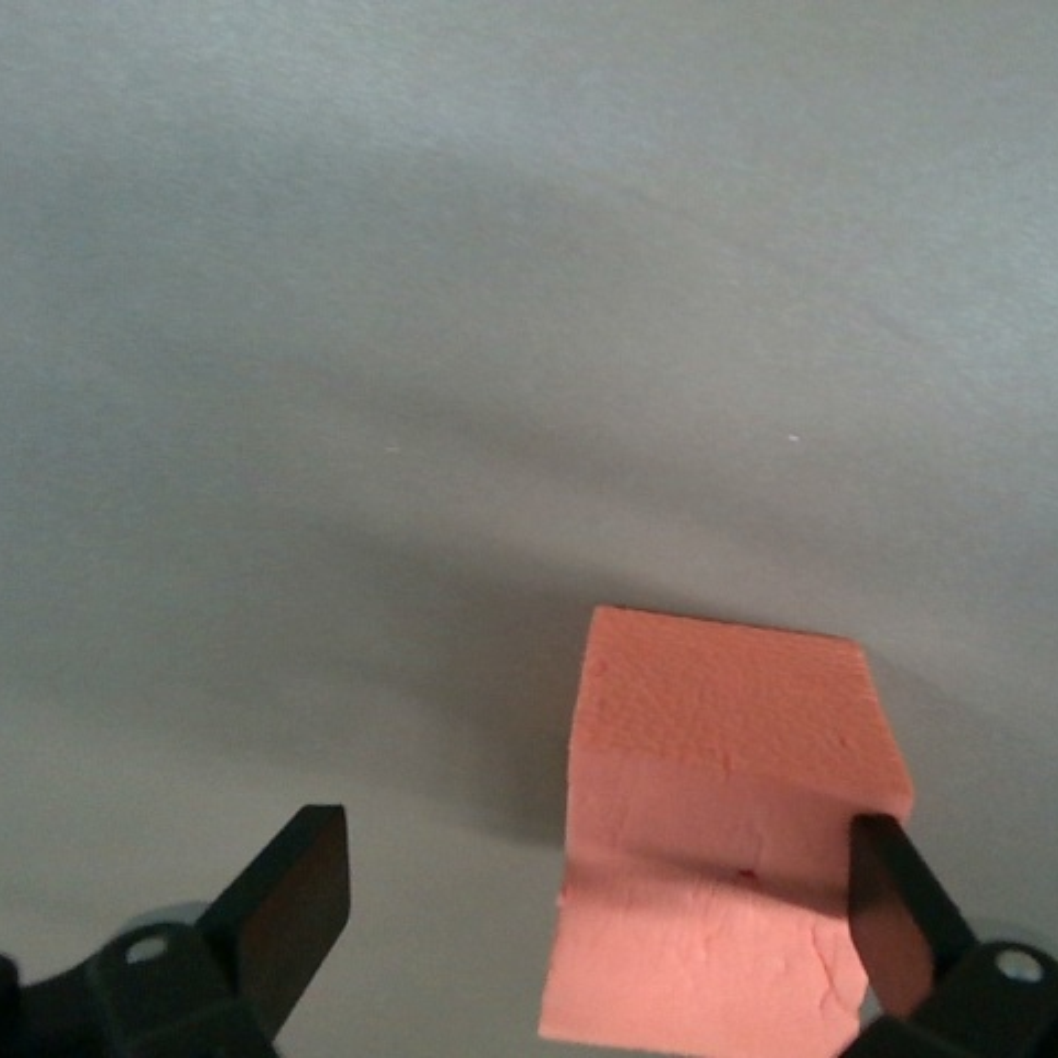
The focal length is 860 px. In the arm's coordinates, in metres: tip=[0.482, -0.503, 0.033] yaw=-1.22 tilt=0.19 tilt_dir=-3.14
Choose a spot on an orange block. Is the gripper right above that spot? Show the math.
Orange block: pixel (715, 847)
Going straight down, the gripper lands at: (601, 861)
Gap right in the image: about 0.021 m
Gap up in the image: about 0.015 m
Image right, in the arm's axes = (cos(yaw), sin(yaw)) = (cos(-1.22), sin(-1.22)) = (0.344, -0.939)
Image up, in the arm's axes = (-sin(yaw), cos(yaw)) = (0.939, 0.344)
Move = gap right * image right + gap up * image up = 0.021 * (0.344, -0.939) + 0.015 * (0.939, 0.344) = (0.021, -0.015) m
Target = tip + move = (0.482, -0.503) + (0.021, -0.015) = (0.503, -0.518) m
Distance to move = sqrt(0.021^2 + (-0.015)^2) = 0.026 m
Lined up (within 0.02 m)? 0.026 >= 0.02, so no
